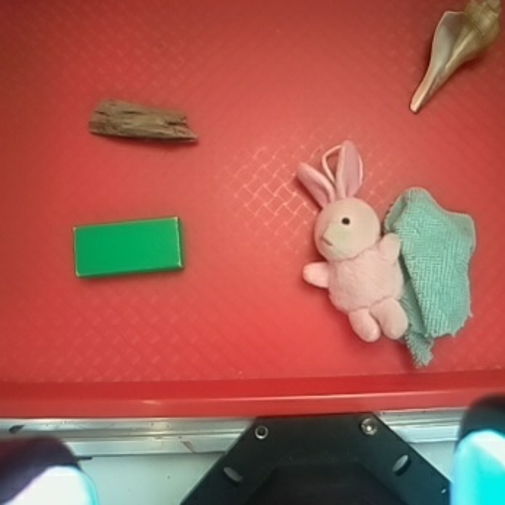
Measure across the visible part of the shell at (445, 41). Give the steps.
Real span ≈ 2.9 cm
Edge pixels: (435, 30), (465, 63)
Apparent span = √((465 − 435)² + (63 − 30)²) = 45 px
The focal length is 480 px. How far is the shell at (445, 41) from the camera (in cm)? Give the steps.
Depth = focal length × real span / apparent span = 480 × 2.9 / 45 = 30.9 cm
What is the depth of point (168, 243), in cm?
28.2
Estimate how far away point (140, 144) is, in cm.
29.9
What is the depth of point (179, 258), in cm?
28.2
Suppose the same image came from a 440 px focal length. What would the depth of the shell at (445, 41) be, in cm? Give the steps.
Depth = focal length × real span / apparent span = 440 × 2.9 / 45 = 28.4 cm
